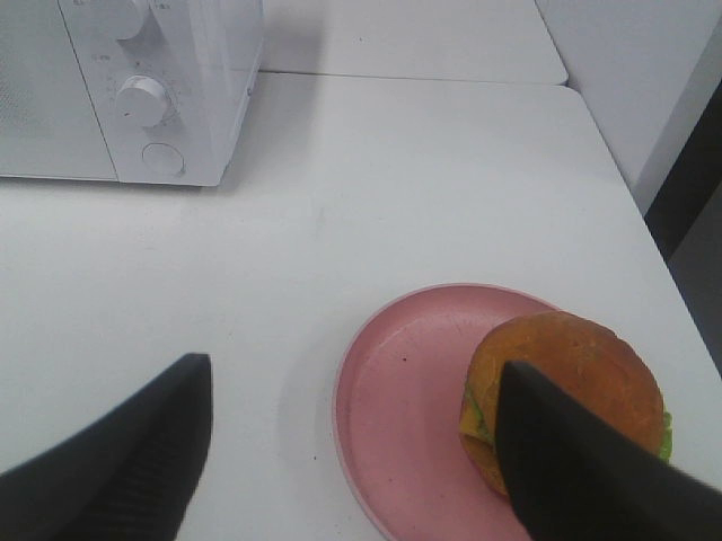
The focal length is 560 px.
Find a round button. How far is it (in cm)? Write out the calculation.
Position in the image: (164, 160)
Opposite edges: (143, 159), (183, 159)
Apparent size = 183 - 143 = 40 px
True size ~ 3.5 cm
Distance = focal length * true size / apparent size = 560 * 3.5 / 40 = 49.0 cm
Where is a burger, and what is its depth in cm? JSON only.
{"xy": [592, 365], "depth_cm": 29.2}
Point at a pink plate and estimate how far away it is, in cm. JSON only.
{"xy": [414, 481], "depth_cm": 33.8}
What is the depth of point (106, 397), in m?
0.39
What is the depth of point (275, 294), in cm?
45.1
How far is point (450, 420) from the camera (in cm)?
36.6
